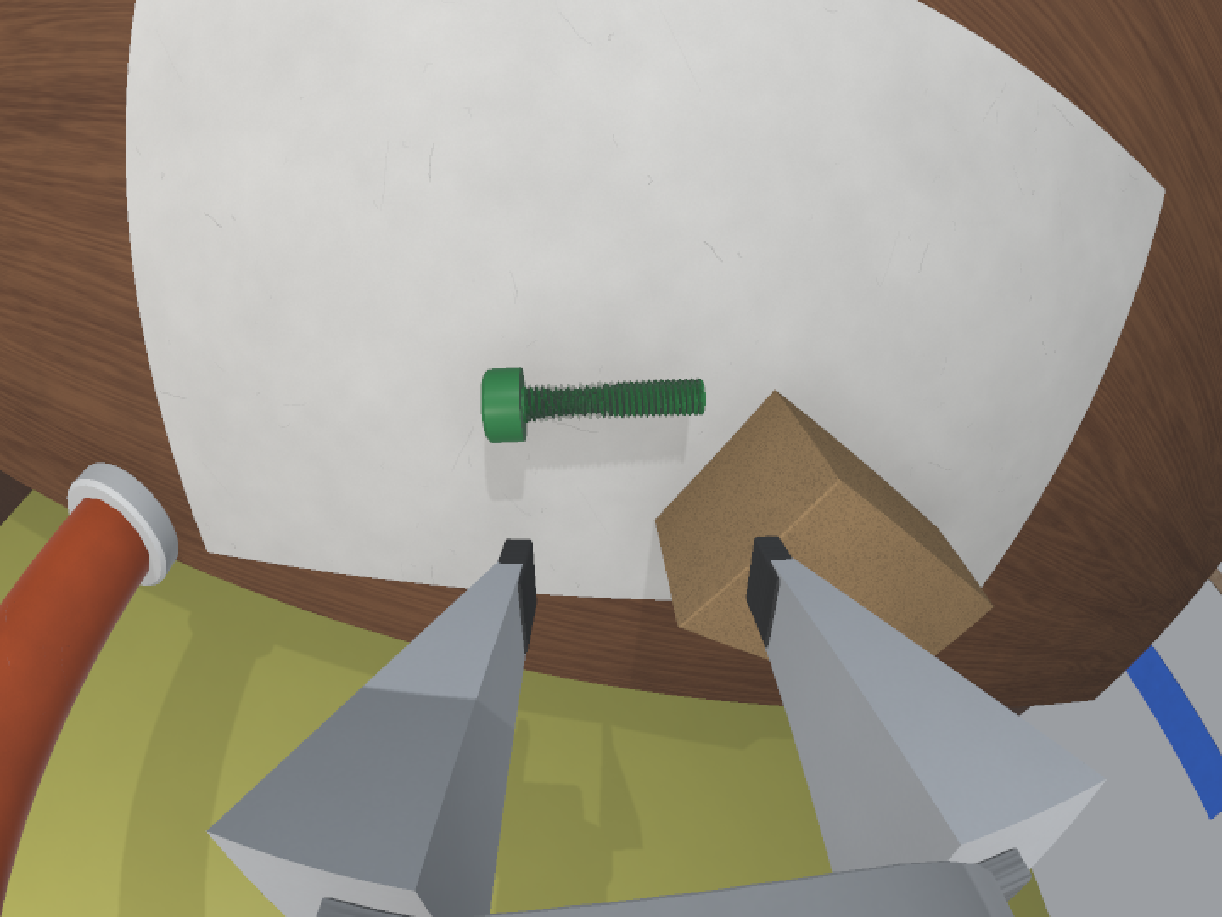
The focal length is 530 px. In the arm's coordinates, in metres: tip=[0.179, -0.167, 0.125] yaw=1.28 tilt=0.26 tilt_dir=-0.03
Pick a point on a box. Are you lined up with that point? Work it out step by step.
Box: pixel (817, 530)
Going straight down, the gripper lands at: (614, 408)
Error right in the image ≈ 0.073 m
Error up in the image ≈ -0.026 m
Image right, in the arm's axes = (cos(yaw), sin(yaw)) = (cos(1.28), sin(1.28)) = (0.287, 0.958)
Image up, in the arm's axes = (-sin(yaw), cos(yaw)) = (-0.958, 0.287)
Move = error right × image right + error up × image up = 0.073 × (0.287, 0.958) + (-0.026) × (-0.958, 0.287) = (0.046, 0.062) m
New position = tip + move = (0.179, -0.167) + (0.046, 0.062) = (0.225, -0.105) m
Distance to move = √(0.046² + 0.062²) = 0.077 m
Lined up (within 0.02 m)? 0.077 ≥ 0.02, so no
